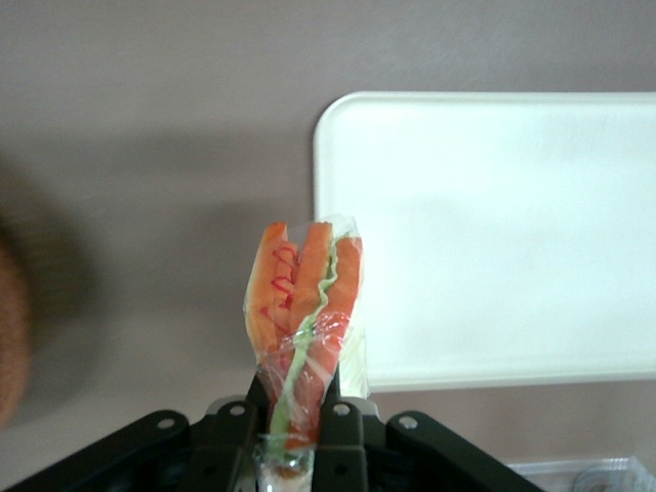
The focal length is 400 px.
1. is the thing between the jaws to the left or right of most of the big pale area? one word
left
2. State how much farther from the camera the surface at (116, 323) is than the surface at (315, 94). Answer in cm.
My estimate is 5.5 centimetres.
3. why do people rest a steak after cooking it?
to keep it juicy
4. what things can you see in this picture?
a plastic-wrapped hot dog style sandwich in a black gripper, a white tray, a blurry brown thing at the left edge and part of a clear plastic item at the bottom right.
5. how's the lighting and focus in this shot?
it's a bit soft and hazy, with the pale area at the right very bright and the left edge blurry.
6. Find the depth of the point at pixel (304, 308). Answer in cm.
Roughly 14.5 centimetres.
